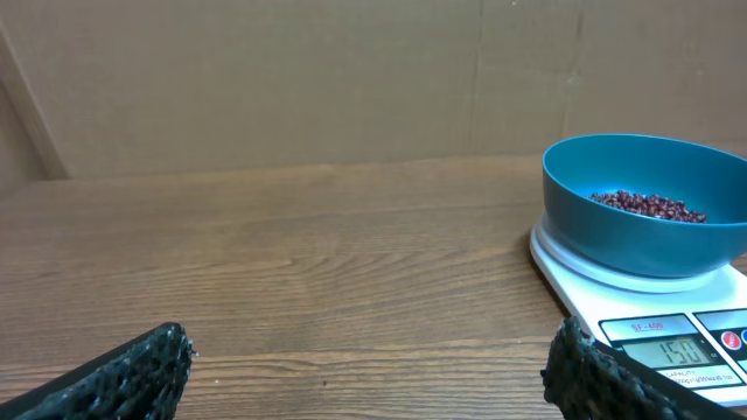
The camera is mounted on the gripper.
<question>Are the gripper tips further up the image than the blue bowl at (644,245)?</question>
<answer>No.</answer>
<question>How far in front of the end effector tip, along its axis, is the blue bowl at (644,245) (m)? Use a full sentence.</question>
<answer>Along the gripper's pointing direction, the blue bowl at (644,245) lies ahead of the fingertips by 0.159 m.</answer>
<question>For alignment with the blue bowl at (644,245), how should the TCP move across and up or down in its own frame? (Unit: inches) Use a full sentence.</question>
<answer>Aligning the claw with the blue bowl at (644,245) in the tool frame takes 7.6 in right and 2.6 in down.</answer>
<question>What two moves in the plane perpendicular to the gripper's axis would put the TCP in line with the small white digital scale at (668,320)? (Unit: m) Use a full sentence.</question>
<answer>To line the gripper up with the small white digital scale at (668,320) in its own frame, it should move 0.220 m right and 0.125 m down.</answer>
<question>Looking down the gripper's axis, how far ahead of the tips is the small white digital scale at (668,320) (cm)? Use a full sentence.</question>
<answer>Projected onto the approach axis, the distance from the fingertips to the small white digital scale at (668,320) comes to 14.7 cm.</answer>
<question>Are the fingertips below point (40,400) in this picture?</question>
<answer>No.</answer>
